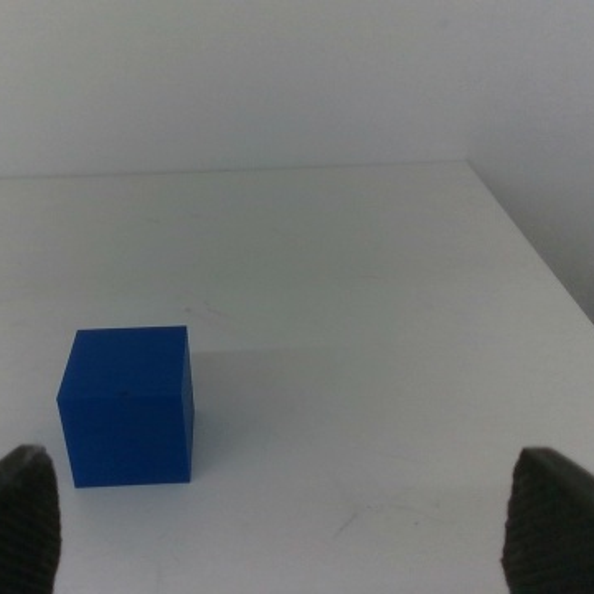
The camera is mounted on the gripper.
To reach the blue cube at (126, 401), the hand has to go left.
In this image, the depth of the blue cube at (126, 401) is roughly 296 mm.
